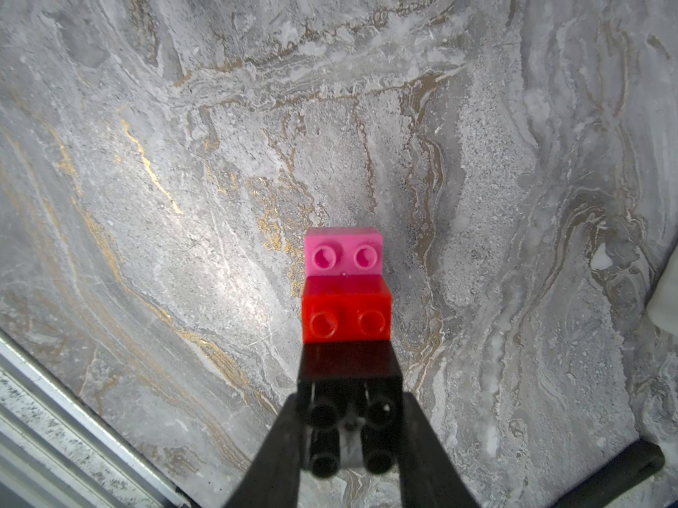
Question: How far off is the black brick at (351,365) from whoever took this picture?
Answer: 0.088 metres.

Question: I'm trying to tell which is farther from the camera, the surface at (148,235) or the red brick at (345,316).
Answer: The surface at (148,235).

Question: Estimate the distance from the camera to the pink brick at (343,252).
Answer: 0.107 metres.

